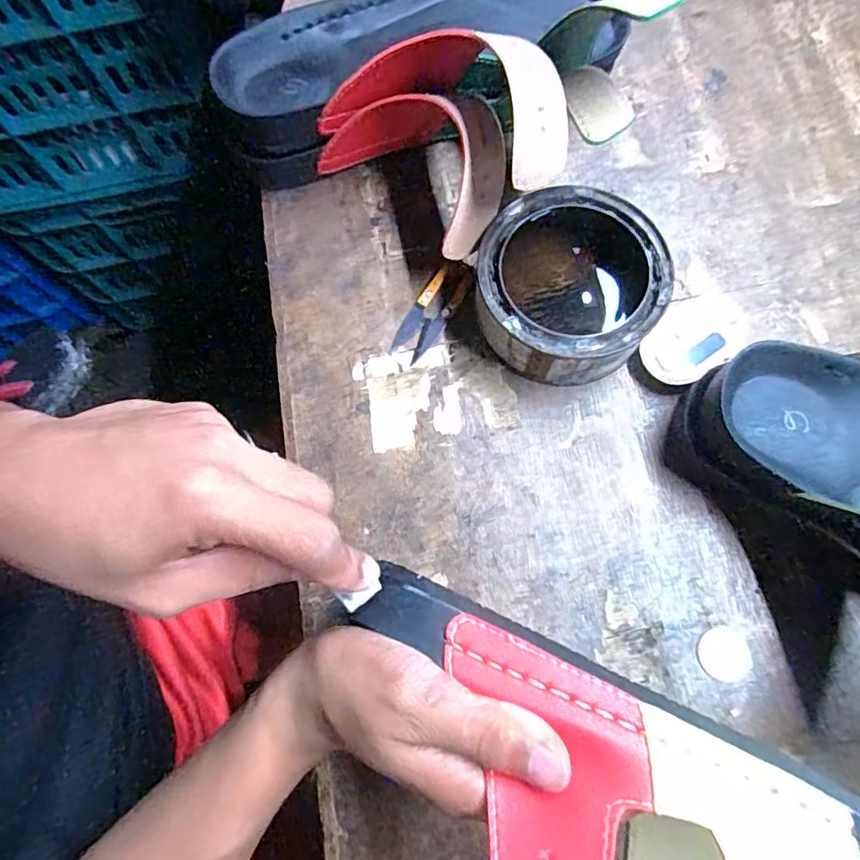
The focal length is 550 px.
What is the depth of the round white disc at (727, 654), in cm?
28.5
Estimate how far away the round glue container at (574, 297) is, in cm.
32.2
